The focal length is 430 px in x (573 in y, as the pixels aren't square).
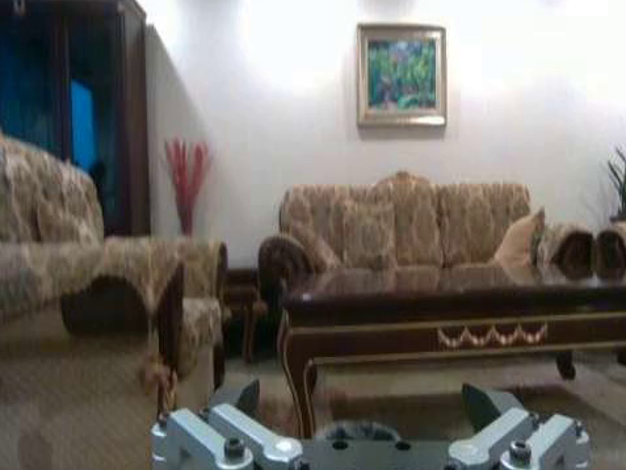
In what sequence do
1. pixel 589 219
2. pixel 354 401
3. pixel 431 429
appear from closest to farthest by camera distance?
pixel 431 429 → pixel 354 401 → pixel 589 219

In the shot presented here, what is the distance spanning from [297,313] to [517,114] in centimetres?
295.8

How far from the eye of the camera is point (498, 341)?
5.389 feet

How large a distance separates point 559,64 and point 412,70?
132.9cm

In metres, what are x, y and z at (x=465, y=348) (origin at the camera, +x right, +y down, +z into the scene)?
(0.605, 0.336, 1.641)

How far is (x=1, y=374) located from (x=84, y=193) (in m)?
0.916

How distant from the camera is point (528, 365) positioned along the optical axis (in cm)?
242.5

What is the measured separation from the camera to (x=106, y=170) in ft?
10.904

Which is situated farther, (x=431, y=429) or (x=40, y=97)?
(x=40, y=97)

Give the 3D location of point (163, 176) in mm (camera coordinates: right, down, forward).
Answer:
(-1255, -370, 3696)

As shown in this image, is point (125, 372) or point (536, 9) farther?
point (536, 9)

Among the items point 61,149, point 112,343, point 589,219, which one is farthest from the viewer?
point 589,219

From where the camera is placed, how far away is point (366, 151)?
3696 millimetres

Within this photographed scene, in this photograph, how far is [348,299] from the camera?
163.3cm

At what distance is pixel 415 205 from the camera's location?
3407 mm

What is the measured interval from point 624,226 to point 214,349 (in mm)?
2471

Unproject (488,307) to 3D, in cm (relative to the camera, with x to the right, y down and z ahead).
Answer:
(69.9, 21.6, 163.9)

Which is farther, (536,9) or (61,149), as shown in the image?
(536,9)

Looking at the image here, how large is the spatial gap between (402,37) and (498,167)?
1.202 meters

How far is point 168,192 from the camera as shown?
12.113 ft

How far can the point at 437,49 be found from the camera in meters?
3.668

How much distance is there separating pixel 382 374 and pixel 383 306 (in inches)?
39.91

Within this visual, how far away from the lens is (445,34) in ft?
12.036
